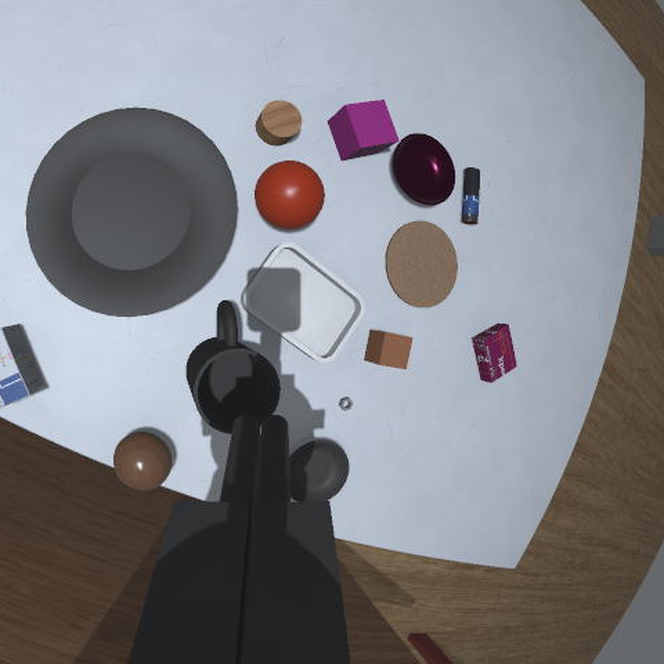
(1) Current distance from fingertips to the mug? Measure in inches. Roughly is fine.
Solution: 10 in.
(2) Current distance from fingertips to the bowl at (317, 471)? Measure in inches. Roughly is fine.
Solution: 12 in.
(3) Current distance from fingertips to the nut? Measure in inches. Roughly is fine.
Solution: 12 in.
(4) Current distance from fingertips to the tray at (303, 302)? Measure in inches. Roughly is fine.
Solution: 11 in.
